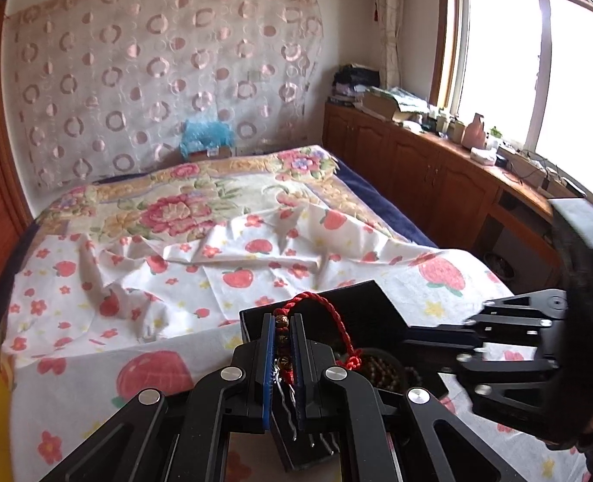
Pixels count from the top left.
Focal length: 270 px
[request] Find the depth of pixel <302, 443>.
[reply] About 0.129 meters.
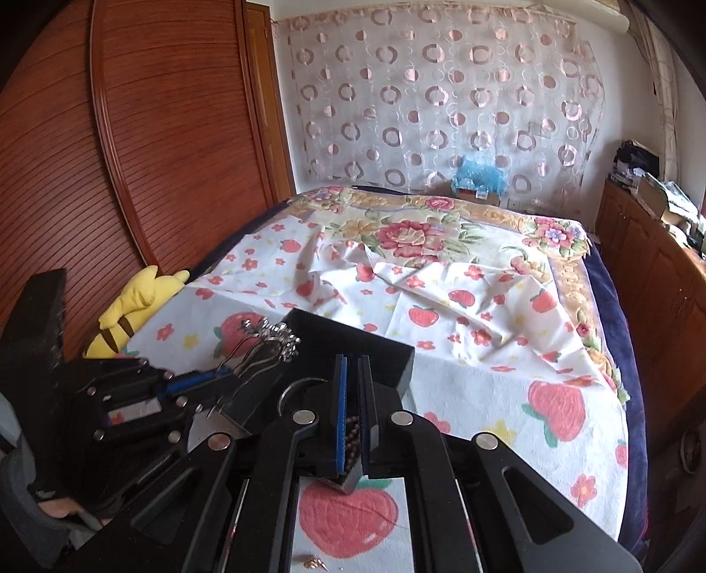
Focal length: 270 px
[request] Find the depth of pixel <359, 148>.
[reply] About 1.834 meters.
